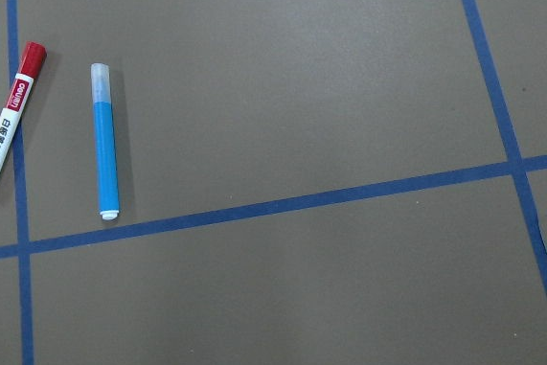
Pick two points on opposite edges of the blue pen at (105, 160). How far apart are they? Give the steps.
True span ≈ 13.5 cm
Edge pixels: (98, 63), (110, 220)
Span in pixels = sqrt((110 - 98)^2 + (220 - 63)^2) = 157 px
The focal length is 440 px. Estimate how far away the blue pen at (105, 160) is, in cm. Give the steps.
Depth = focal length * true span / span in pixels = 440 * 13.5 / 157 = 37.8 cm
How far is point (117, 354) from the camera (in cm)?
34.0
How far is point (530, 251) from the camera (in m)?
0.315
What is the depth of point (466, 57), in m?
0.349
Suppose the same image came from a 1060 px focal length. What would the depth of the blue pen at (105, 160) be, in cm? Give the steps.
Depth = focal length * true span / span in pixels = 1060 * 13.5 / 157 = 91.1 cm
